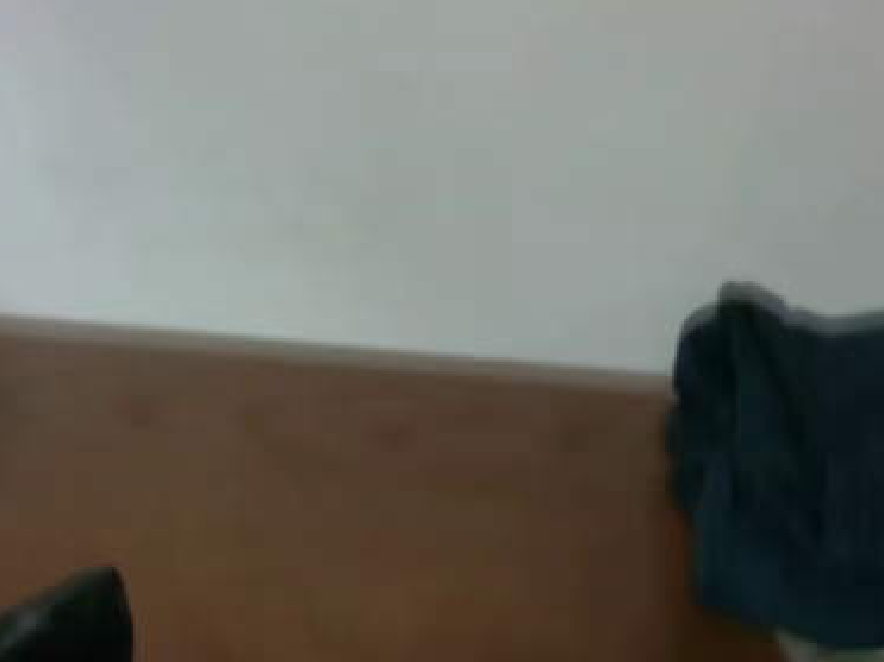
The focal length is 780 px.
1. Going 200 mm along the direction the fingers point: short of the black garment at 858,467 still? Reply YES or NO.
YES
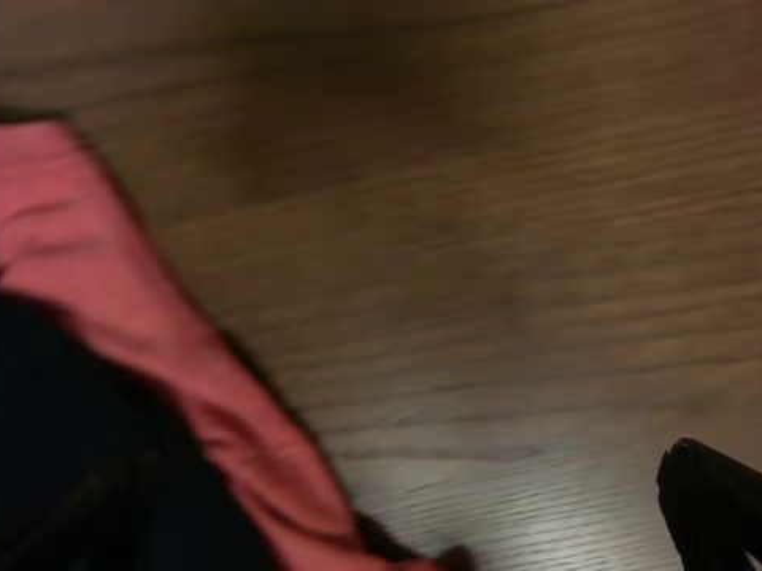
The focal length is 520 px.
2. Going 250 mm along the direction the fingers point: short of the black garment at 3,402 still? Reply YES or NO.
NO
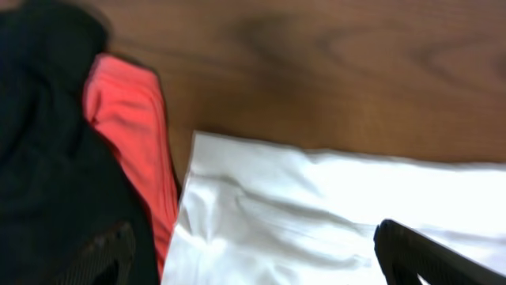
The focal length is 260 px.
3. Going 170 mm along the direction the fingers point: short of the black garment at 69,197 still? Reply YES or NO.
NO
